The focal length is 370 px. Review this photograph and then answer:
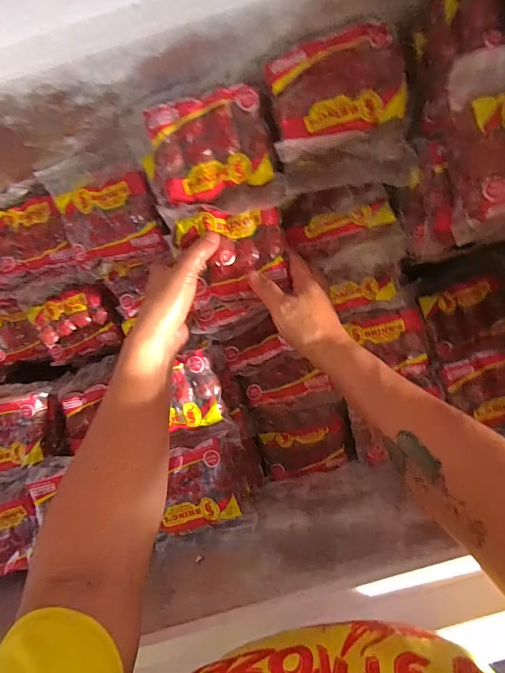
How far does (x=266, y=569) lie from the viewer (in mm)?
401

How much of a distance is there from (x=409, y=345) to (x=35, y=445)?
1.797ft

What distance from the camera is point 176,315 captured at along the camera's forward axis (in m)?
0.363

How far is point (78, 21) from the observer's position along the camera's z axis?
0.967 feet

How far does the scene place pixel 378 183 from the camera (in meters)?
0.424

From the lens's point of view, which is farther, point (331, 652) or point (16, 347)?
point (16, 347)

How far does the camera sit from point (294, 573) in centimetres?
38.5

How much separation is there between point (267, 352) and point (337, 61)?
0.325m

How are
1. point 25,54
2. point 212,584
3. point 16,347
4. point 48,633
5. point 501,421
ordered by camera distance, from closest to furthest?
point 48,633 → point 25,54 → point 212,584 → point 501,421 → point 16,347

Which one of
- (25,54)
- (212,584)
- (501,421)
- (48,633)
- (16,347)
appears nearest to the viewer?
(48,633)

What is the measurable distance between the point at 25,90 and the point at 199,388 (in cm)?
35.0

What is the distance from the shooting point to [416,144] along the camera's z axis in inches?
15.39

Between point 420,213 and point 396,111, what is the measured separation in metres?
0.112

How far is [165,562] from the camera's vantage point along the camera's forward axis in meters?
0.467

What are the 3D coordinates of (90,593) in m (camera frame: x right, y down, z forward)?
(-0.117, 0.187, 0.272)

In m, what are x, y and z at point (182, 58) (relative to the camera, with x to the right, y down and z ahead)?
(-0.064, -0.253, 0.341)

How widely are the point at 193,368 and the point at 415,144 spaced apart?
35.4 centimetres

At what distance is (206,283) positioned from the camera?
402 millimetres

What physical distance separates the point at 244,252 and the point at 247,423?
0.259m

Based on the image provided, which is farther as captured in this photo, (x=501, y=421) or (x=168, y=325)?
(x=501, y=421)

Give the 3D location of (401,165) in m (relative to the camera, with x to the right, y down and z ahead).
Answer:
(0.161, -0.186, 0.407)

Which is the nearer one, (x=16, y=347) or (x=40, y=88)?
(x=40, y=88)

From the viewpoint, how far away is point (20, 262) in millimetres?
534
